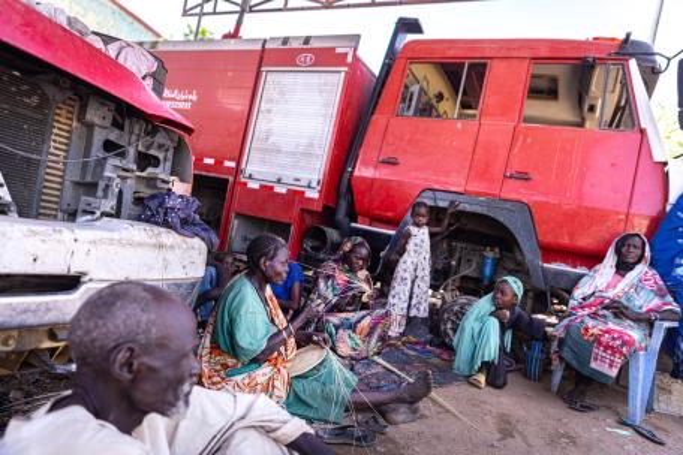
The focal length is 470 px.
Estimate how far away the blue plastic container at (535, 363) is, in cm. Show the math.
Edge pixels: (534, 340), (534, 381)
True size ~ 34.0 cm
Size in the image = 381 - 340 = 41 px
Depth = focal length * true size / size in the image = 470 * 34.0 / 41 = 389.8 cm
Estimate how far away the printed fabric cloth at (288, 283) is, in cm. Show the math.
Edge pixels: (301, 266), (276, 297)
True size ~ 31.7 cm
Size in the image = sqrt((301 - 276)**2 + (297 - 266)**2) = 40 px
Depth = focal length * true size / size in the image = 470 * 31.7 / 40 = 372.5 cm
